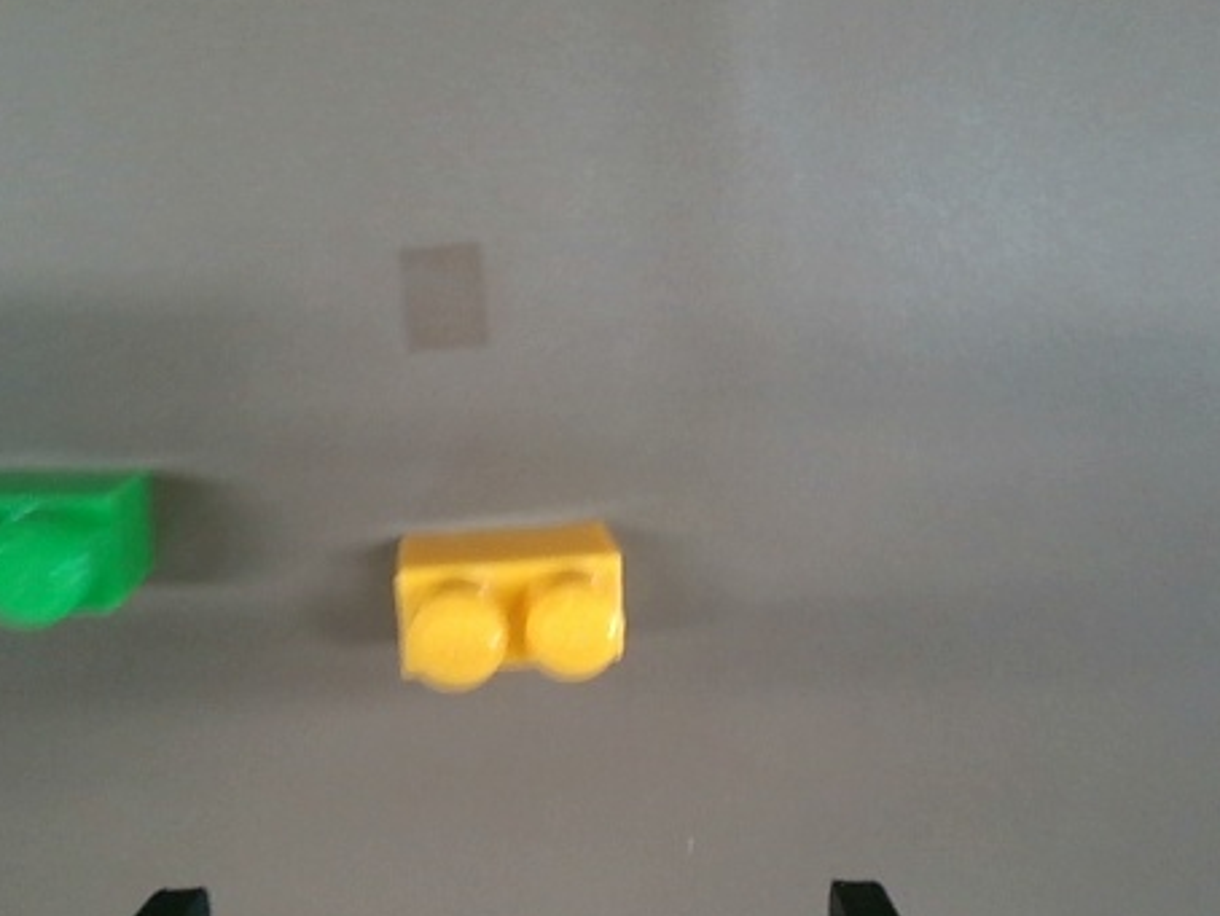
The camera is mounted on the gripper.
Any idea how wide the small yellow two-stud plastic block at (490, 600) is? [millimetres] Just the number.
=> 62
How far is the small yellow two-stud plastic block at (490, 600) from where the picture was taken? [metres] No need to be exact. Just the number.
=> 0.29
